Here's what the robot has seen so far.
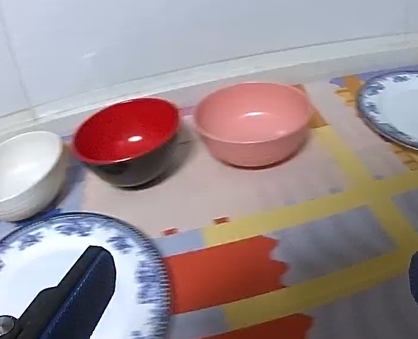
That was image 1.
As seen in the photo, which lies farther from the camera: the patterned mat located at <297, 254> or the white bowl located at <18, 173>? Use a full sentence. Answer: Of the patterned mat located at <297, 254> and the white bowl located at <18, 173>, the more remote from the camera is the white bowl.
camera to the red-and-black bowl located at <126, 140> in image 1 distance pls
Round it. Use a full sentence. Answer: The red-and-black bowl located at <126, 140> in image 1 lies at roughly 42 cm from the camera.
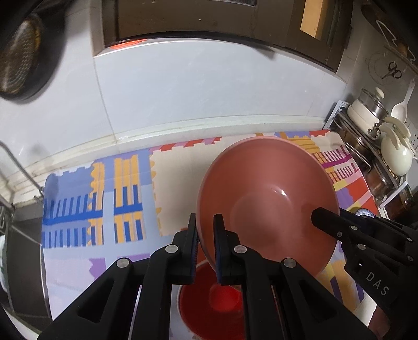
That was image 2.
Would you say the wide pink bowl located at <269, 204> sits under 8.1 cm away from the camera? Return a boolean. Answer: false
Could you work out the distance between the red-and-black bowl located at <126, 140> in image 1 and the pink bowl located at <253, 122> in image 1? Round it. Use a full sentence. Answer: The distance separating the red-and-black bowl located at <126, 140> in image 1 and the pink bowl located at <253, 122> in image 1 is roughly 15 cm.
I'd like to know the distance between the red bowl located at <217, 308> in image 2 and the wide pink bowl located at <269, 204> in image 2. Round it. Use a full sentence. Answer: distance from the red bowl located at <217, 308> in image 2 to the wide pink bowl located at <269, 204> in image 2 is roughly 18 cm
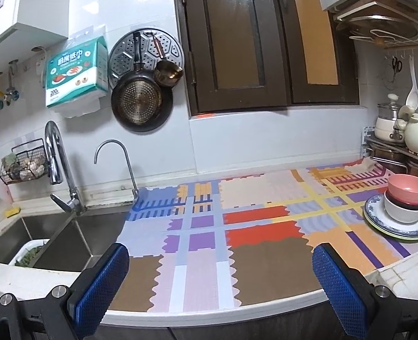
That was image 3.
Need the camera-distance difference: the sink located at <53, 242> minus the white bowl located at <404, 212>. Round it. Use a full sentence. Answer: Subtracting the depth of the white bowl located at <404, 212> from that of the sink located at <53, 242> gives 24 cm.
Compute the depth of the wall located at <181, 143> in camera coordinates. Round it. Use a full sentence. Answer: From the lens, the wall located at <181, 143> is about 80 cm away.
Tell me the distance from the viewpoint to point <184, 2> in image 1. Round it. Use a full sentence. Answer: Relative to the camera, point <184, 2> in image 1 sits at a depth of 42 cm.
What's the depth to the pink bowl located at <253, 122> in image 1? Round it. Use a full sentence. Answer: The distance from the camera to the pink bowl located at <253, 122> in image 1 is 43 cm.
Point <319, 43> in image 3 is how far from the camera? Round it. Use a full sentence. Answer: In camera coordinates, point <319, 43> in image 3 has a depth of 75 cm.
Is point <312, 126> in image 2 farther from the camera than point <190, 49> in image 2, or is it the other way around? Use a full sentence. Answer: Depth comparison of point <312, 126> in image 2 and point <190, 49> in image 2: the farther is point <312, 126> in image 2.
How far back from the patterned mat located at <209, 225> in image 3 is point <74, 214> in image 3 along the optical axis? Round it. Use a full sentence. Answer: Subtracting the depth of the patterned mat located at <209, 225> in image 3 from that of point <74, 214> in image 3 gives 19 cm.
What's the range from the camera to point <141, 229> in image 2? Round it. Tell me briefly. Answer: The camera depth at point <141, 229> in image 2 is 25 cm.
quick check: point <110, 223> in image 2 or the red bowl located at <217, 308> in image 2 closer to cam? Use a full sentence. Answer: Comparing how far point <110, 223> in image 2 and the red bowl located at <217, 308> in image 2 are from the camera, the nearer is the red bowl located at <217, 308> in image 2.
